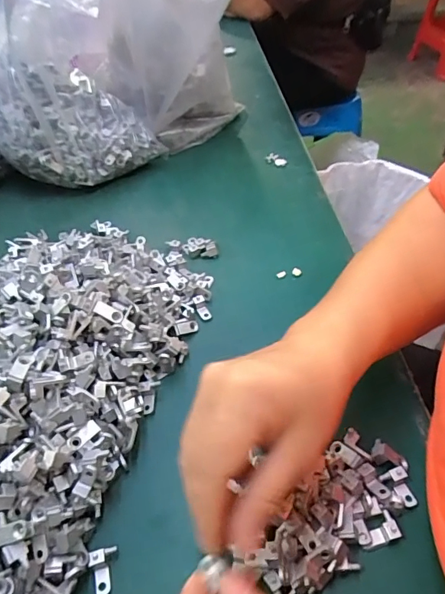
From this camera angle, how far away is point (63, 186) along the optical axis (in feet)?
1.830

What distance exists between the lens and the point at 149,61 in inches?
21.47

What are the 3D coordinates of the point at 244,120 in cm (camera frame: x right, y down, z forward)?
(3.1, -24.8, 64.4)

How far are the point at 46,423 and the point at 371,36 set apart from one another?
43.37 inches

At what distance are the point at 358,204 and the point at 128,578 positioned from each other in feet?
2.109

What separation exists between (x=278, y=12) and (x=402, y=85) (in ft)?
4.689

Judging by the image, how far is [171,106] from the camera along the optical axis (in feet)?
1.851

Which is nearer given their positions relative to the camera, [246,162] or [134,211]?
[134,211]

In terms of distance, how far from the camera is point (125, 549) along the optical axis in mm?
277

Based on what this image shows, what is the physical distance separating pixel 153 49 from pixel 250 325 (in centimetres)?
35.0

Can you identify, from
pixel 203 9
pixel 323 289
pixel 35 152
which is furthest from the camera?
pixel 35 152

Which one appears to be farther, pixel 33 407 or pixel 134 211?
pixel 134 211

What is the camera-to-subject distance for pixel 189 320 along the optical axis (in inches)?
15.74

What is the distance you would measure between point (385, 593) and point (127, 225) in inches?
15.86

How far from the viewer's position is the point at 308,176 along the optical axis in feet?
1.794

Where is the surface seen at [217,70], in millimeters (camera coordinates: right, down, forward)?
(-6, -285, 580)

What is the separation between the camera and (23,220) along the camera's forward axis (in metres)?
0.534

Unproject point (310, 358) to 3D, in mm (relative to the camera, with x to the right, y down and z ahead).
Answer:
(47, 33, 239)

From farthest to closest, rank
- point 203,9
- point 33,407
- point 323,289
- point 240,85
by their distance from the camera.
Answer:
point 240,85
point 203,9
point 323,289
point 33,407

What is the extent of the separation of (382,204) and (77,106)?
470 mm

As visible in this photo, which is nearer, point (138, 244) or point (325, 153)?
point (138, 244)

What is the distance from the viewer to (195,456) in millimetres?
214

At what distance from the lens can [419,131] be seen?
180.5 cm
